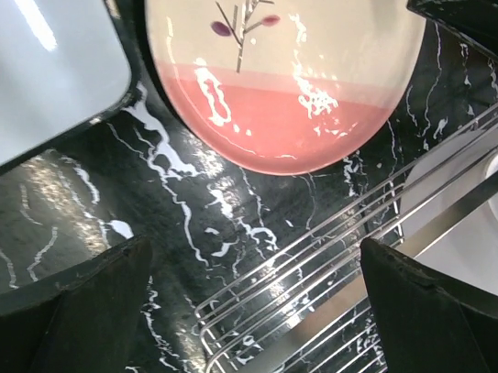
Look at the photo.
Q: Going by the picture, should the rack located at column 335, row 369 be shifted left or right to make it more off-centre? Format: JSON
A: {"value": "right"}
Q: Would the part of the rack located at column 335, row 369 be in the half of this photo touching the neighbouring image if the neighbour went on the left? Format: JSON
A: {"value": "no"}
